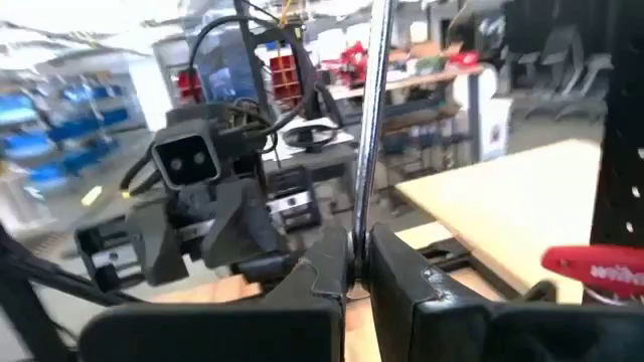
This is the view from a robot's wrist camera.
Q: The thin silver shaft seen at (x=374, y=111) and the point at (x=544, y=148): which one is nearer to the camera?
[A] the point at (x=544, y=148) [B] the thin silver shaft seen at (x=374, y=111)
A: [B] the thin silver shaft seen at (x=374, y=111)
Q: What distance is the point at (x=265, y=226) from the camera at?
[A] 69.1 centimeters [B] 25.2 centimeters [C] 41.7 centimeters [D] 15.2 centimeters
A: [B] 25.2 centimeters
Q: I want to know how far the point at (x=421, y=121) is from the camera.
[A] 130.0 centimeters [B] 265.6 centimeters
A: [B] 265.6 centimeters
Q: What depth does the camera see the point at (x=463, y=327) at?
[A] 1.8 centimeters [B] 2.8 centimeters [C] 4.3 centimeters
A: [C] 4.3 centimeters
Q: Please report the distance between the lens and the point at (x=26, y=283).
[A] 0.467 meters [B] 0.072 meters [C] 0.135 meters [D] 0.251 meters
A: [A] 0.467 meters
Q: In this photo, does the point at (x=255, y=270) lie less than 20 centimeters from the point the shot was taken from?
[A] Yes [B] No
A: [B] No
